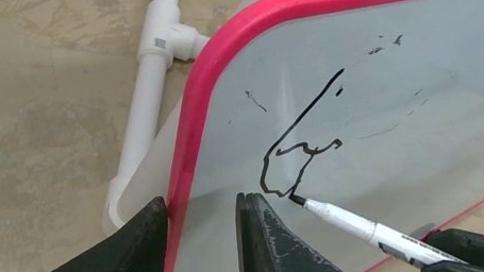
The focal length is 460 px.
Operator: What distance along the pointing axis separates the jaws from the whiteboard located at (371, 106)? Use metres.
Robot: Approximately 0.038 m.
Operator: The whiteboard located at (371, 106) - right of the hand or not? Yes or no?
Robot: Yes.
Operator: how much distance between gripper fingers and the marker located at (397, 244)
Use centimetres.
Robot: Approximately 8.0 cm.
